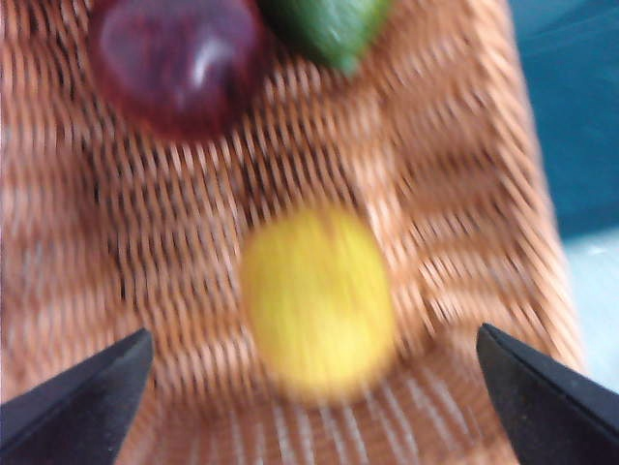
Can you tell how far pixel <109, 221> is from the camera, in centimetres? 18.8 centimetres
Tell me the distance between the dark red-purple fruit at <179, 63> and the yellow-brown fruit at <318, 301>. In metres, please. 0.090 metres
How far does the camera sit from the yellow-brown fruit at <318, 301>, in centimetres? 15.4 centimetres
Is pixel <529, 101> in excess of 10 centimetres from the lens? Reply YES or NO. YES
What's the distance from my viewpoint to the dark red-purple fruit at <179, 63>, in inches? 5.4 inches
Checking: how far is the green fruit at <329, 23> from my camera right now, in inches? 6.1 inches
